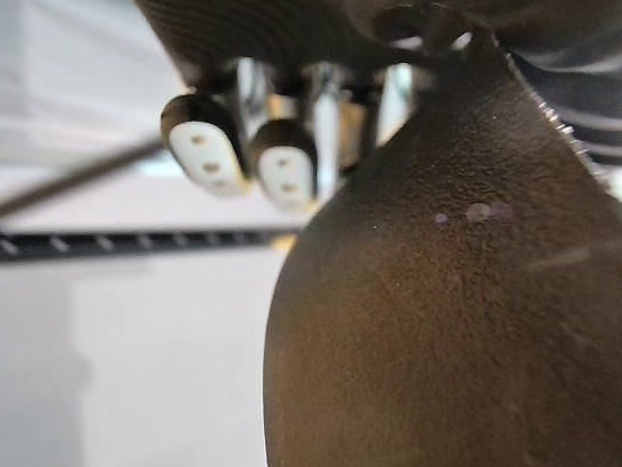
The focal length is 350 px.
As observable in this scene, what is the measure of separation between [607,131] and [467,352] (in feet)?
0.209

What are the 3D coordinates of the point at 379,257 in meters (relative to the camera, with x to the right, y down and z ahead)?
(0.014, 0.005, 0.070)

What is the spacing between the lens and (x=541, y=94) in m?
0.070

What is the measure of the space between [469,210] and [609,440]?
35 millimetres

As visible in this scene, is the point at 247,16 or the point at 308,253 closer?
the point at 247,16

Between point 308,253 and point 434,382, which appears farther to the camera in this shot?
point 308,253

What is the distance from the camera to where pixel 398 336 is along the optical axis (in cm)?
6.3

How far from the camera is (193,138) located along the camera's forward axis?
0.094m

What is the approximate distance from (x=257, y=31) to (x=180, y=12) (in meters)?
0.015

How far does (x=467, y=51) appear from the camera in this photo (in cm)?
6.5

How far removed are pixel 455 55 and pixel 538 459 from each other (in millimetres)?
67

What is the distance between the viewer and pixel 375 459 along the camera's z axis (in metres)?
0.061

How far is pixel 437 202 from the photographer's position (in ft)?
0.208

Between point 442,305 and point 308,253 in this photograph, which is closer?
point 442,305

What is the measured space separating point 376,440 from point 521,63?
0.247 feet

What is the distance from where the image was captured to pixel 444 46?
0.214ft

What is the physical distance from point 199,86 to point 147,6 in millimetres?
22

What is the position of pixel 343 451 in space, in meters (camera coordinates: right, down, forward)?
(0.006, 0.043, 0.067)

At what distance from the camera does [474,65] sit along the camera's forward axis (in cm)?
6.4

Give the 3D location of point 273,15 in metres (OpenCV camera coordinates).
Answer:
(-0.007, -0.041, 0.066)

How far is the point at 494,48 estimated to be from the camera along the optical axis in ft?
0.203
